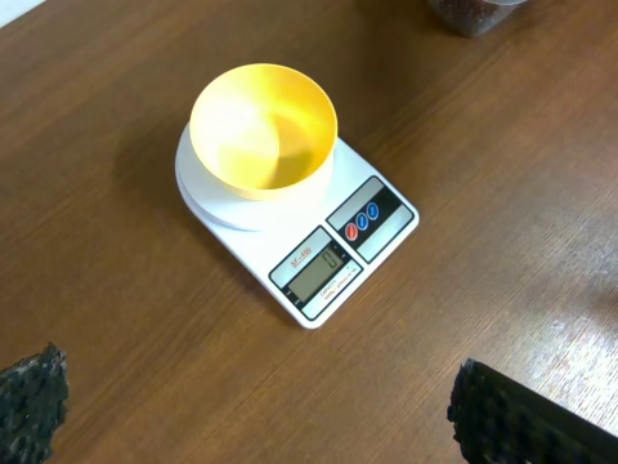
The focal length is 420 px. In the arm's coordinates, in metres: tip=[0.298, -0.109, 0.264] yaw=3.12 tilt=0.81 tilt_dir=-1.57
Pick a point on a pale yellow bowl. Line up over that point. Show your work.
Pale yellow bowl: pixel (263, 116)
Going straight down, the gripper lands at: (267, 386)
Gap right in the picture ≈ -0.007 m
Gap up in the picture ≈ 0.236 m
Picture right, in the arm's axes = (cos(yaw), sin(yaw)) = (cos(3.12), sin(3.12)) = (-1.000, 0.022)
Picture up, in the arm's axes = (-sin(yaw), cos(yaw)) = (-0.022, -1.000)
Move = gap right × picture right + gap up × picture up = -0.007 × (-1.000, 0.022) + 0.236 × (-0.022, -1.000) = (0.002, -0.236) m
Target = tip + move = (0.298, -0.109) + (0.002, -0.236) = (0.300, -0.345) m
Length of the move = √(0.002² + (-0.236)²) = 0.236 m
Lined up before moving (within 0.02 m)? 0.236 ≥ 0.02, so no
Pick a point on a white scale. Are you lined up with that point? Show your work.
White scale: pixel (312, 244)
Going straight down, the gripper lands at: (267, 386)
Gap right in the picture ≈ 0.038 m
Gap up in the picture ≈ 0.120 m
Picture right, in the arm's axes = (cos(yaw), sin(yaw)) = (cos(3.12), sin(3.12)) = (-1.000, 0.022)
Picture up, in the arm's axes = (-sin(yaw), cos(yaw)) = (-0.022, -1.000)
Move = gap right × picture right + gap up × picture up = 0.038 × (-1.000, 0.022) + 0.120 × (-0.022, -1.000) = (-0.041, -0.119) m
Target = tip + move = (0.298, -0.109) + (-0.041, -0.119) = (0.257, -0.228) m
Length of the move = √((-0.041)² + (-0.119)²) = 0.126 m
Lined up (within 0.02 m)? 0.126 ≥ 0.02, so no
